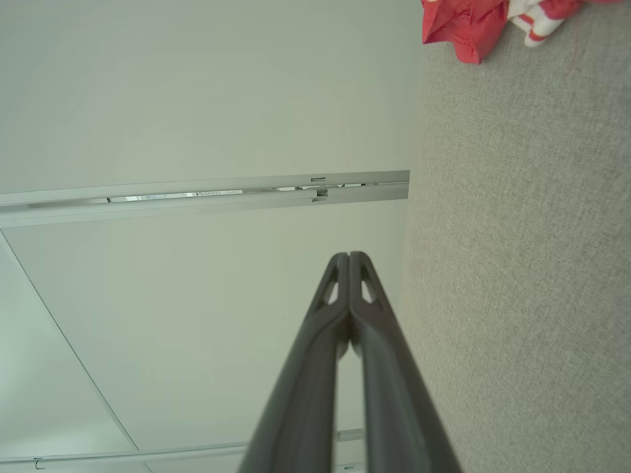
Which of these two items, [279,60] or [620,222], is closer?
[620,222]

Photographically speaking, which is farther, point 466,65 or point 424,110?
point 424,110

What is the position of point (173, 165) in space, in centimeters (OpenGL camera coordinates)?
(-32.4, 16.2, -76.7)

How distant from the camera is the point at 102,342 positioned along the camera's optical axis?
0.990 metres

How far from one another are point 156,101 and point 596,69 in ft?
2.499

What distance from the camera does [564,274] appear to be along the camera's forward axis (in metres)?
0.154

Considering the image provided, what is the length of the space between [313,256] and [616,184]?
757mm

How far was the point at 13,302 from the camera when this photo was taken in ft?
2.977

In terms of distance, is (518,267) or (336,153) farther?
(336,153)

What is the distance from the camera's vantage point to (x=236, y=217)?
814mm

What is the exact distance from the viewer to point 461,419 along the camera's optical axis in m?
0.276

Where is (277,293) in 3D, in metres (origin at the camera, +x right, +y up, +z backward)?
(-0.103, -0.161, -0.922)

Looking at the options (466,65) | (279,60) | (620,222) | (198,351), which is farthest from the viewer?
(198,351)

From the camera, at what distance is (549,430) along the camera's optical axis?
171 mm

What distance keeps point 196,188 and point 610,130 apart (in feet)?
2.541

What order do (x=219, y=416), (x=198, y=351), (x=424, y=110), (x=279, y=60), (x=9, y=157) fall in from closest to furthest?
(x=424, y=110) < (x=279, y=60) < (x=9, y=157) < (x=198, y=351) < (x=219, y=416)

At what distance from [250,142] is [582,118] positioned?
675mm

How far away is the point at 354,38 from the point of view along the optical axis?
63.2 cm

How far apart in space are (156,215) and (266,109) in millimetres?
372

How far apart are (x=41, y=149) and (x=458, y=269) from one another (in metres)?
0.909

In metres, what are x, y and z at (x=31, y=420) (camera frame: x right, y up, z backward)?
(-1.001, -0.647, -1.160)

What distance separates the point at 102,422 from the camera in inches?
46.20

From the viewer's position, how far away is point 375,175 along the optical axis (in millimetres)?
772
